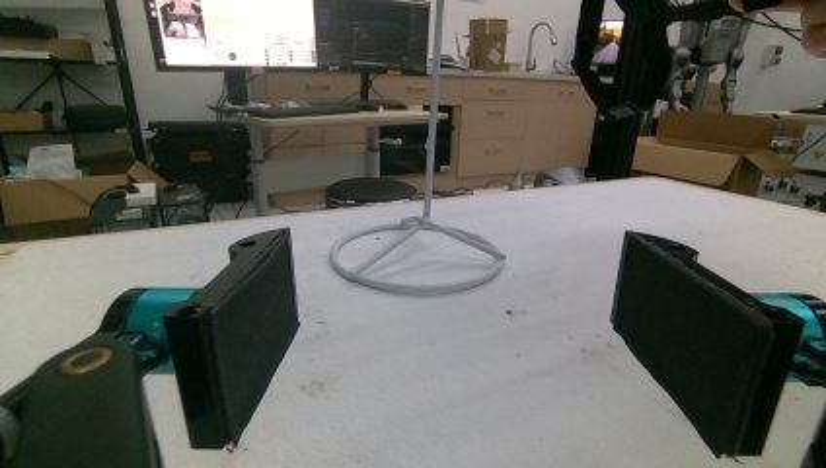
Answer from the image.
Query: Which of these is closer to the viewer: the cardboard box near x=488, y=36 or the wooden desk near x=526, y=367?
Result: The wooden desk
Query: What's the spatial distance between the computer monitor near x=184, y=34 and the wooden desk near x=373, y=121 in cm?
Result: 70.1 cm
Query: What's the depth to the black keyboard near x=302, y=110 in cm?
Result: 152.9 cm
